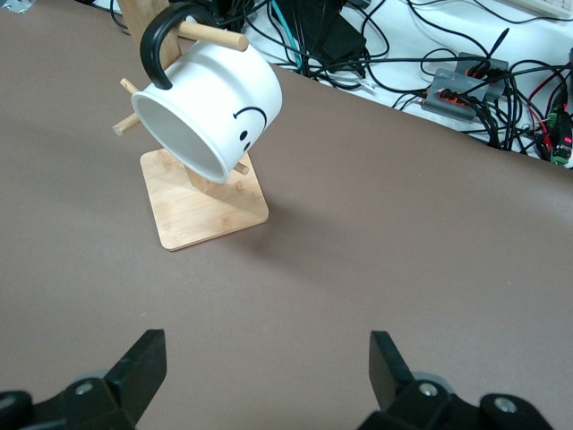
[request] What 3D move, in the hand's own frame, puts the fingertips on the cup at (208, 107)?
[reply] left: 47 millimeters / up: 133 millimeters / forward: 91 millimeters
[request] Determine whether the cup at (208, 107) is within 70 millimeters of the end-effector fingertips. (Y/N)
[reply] N
